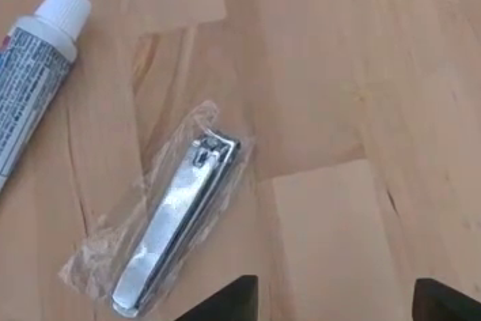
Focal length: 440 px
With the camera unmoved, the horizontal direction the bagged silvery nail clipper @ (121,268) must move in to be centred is right.
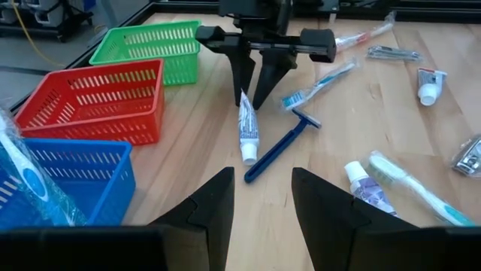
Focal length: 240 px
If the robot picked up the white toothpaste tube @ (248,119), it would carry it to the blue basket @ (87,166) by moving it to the left in the frame.
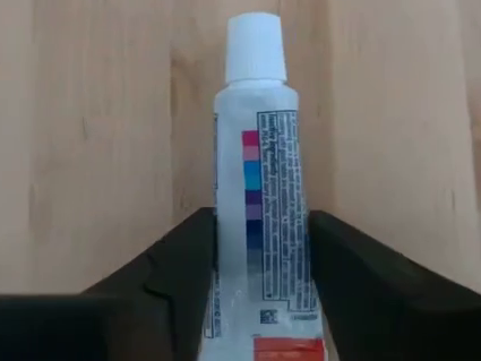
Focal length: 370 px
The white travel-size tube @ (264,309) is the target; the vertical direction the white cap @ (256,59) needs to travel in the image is down.
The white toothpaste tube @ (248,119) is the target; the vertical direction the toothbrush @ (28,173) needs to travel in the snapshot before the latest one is up.
